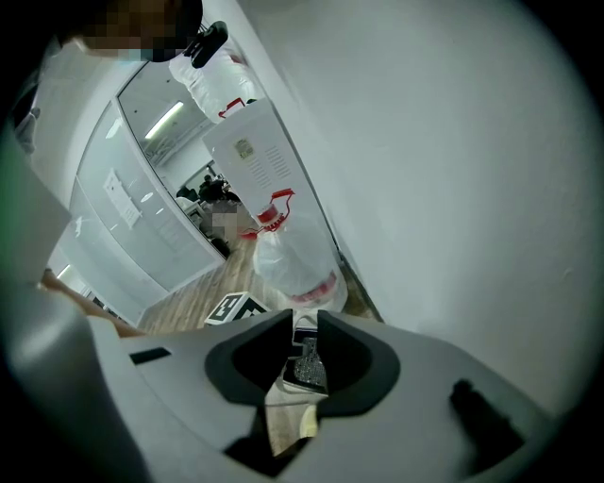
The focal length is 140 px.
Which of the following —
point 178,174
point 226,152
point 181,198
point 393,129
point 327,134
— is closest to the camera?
point 393,129

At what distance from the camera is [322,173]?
1.059 ft

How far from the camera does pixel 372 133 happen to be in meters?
0.09

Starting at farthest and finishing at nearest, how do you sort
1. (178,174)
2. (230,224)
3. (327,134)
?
(178,174)
(230,224)
(327,134)

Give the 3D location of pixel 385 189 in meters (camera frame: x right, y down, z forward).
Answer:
(0.080, -0.051, 0.123)

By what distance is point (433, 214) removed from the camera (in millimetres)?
78

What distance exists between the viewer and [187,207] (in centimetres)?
155.5

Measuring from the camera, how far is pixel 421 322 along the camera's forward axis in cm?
15.1

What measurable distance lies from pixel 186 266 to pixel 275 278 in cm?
176.5

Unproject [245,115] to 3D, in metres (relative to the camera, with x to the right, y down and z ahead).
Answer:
(-0.199, -0.429, 0.369)

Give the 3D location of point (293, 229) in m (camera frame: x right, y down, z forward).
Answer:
(-0.029, -0.033, 0.404)

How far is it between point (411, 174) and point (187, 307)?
1.85m

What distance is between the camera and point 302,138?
0.31 metres

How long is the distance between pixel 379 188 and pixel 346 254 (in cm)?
46.5

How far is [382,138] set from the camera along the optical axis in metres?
0.09

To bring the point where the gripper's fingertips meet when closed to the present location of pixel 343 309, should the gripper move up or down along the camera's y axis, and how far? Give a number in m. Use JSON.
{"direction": "down", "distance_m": 0.257}

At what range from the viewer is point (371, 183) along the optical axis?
0.14 meters

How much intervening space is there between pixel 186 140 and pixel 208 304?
4777 millimetres

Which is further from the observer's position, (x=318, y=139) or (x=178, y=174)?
(x=178, y=174)

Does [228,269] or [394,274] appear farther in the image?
[228,269]

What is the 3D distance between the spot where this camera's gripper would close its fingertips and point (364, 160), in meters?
0.16

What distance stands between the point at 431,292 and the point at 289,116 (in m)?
0.45

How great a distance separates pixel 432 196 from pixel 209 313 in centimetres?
136.7

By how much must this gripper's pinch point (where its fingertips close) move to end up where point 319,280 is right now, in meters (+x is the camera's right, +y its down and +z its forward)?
(0.056, 0.073, 0.336)

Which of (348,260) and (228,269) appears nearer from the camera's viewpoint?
(348,260)

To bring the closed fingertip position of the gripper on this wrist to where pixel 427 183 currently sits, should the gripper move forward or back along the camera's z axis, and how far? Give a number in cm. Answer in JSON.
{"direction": "back", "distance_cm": 3.6}

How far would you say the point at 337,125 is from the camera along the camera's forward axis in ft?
0.44
